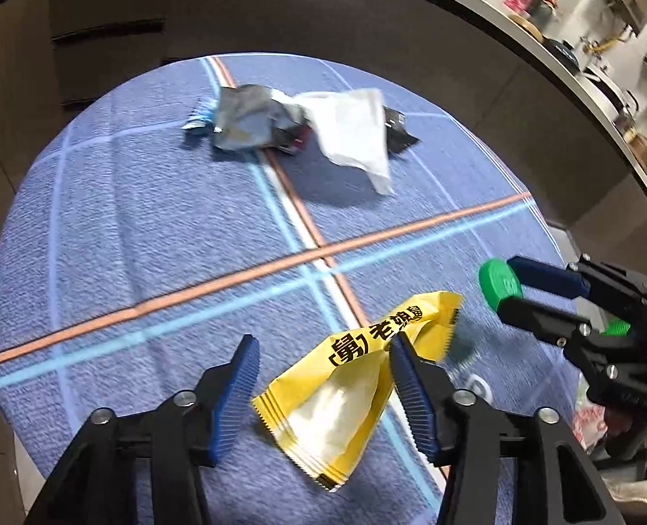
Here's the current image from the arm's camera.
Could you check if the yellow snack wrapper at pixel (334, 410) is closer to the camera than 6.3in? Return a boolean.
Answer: True
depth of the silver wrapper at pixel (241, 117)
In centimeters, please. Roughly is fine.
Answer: 18cm.
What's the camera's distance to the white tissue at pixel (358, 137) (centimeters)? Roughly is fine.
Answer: 19cm.
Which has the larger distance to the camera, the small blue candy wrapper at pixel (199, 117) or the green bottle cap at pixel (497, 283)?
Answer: The small blue candy wrapper.
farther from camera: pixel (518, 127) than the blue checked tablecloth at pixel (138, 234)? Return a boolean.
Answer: True
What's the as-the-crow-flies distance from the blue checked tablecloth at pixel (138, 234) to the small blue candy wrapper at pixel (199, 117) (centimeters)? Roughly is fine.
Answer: 11cm.
